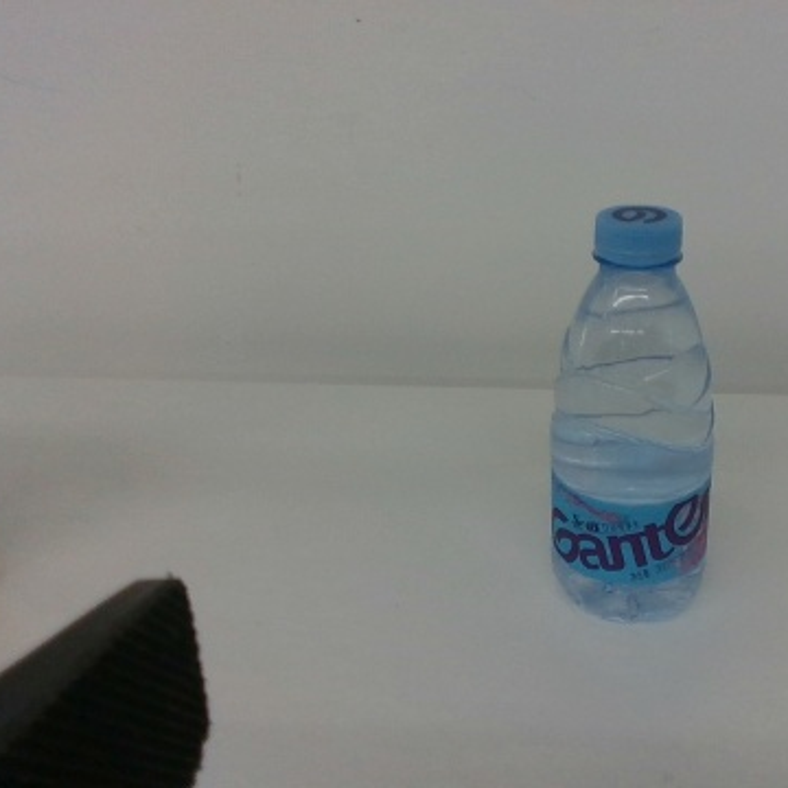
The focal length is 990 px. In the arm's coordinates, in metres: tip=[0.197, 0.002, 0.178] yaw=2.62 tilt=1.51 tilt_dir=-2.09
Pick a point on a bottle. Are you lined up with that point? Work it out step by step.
Bottle: pixel (631, 419)
Going straight down, the gripper lands: below the picture
Error right in the picture ≈ 0.030 m
Error up in the picture ≈ 0.220 m
Picture right, in the arm's axes = (cos(yaw), sin(yaw)) = (cos(2.62), sin(2.62)) = (-0.867, 0.498)
Picture up, in the arm's axes = (-sin(yaw), cos(yaw)) = (-0.498, -0.867)
Move = error right * picture right + error up * picture up = 0.030 * (-0.867, 0.498) + 0.220 * (-0.498, -0.867) = (-0.136, -0.176) m
Target = tip + move = (0.197, 0.002) + (-0.136, -0.176) = (0.061, -0.174) m
Length of the move = sqrt((-0.136)^2 + (-0.176)^2) = 0.222 m
Lined up (within 0.02 m)? 0.222 >= 0.02, so no
